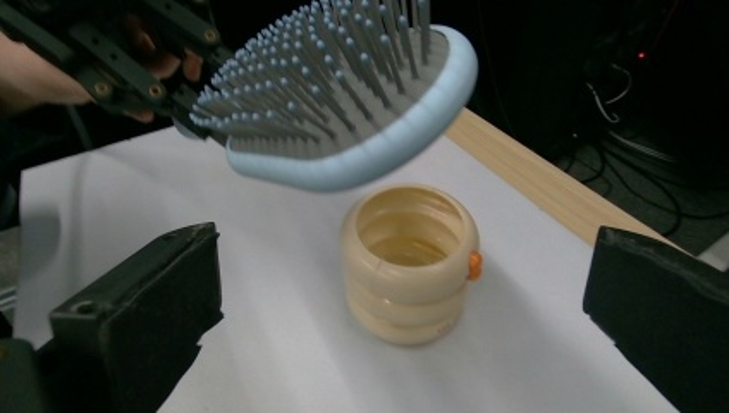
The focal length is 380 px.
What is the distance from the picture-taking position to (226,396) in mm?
285

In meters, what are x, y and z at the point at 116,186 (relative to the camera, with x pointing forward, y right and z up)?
(0.461, -0.307, 0.024)

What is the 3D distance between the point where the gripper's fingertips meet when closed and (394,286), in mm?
143

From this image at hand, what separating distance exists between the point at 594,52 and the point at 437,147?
112.1 centimetres

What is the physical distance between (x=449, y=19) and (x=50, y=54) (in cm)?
140.9

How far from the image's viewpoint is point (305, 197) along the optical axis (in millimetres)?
436

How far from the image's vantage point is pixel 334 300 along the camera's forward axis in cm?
34.0

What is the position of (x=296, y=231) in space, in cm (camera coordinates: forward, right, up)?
(39.8, -7.2, -2.7)

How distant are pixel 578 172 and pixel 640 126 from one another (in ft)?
1.245

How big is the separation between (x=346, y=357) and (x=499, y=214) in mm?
222

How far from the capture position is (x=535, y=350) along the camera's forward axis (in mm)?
301

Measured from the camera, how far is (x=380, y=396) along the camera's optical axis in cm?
28.1

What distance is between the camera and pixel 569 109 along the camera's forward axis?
1.370 m

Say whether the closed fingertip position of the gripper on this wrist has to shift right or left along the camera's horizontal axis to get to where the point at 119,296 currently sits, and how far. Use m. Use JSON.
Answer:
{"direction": "left", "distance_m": 0.048}

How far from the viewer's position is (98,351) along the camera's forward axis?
55 mm

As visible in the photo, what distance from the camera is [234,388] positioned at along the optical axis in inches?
11.38

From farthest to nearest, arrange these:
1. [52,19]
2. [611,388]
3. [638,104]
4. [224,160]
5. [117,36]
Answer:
[638,104] > [224,160] > [611,388] > [117,36] > [52,19]

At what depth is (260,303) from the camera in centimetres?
34.0

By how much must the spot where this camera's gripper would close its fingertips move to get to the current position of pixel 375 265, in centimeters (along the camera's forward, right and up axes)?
(13.5, -0.1, -3.3)

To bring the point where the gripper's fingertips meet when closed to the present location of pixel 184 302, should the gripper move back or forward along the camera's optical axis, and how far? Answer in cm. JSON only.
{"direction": "back", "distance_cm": 3.9}

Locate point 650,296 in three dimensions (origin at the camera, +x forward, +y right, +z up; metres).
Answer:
(0.073, 0.056, -0.018)

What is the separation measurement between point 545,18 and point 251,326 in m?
1.345

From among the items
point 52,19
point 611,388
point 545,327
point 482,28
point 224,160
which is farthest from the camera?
point 482,28

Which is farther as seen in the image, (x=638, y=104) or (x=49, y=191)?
(x=638, y=104)

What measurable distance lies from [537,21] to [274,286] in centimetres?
130.9

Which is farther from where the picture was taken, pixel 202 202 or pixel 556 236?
pixel 202 202
